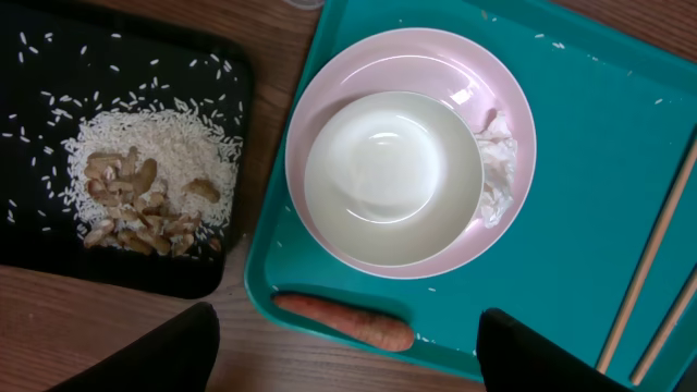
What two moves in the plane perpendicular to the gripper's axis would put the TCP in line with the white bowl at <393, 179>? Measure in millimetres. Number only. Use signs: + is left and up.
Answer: [-35, -39]
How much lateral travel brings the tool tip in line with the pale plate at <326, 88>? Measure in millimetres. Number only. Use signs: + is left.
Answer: 16
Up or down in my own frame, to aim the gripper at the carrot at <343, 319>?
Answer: down
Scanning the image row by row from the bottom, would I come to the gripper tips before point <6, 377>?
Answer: no
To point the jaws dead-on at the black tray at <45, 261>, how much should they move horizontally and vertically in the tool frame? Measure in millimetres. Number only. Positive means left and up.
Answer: [241, -96]
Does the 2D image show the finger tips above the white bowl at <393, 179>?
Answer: no
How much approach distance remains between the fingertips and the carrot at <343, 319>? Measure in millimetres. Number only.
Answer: 149
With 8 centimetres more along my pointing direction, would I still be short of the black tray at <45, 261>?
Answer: yes
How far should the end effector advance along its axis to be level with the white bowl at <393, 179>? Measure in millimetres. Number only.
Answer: 187
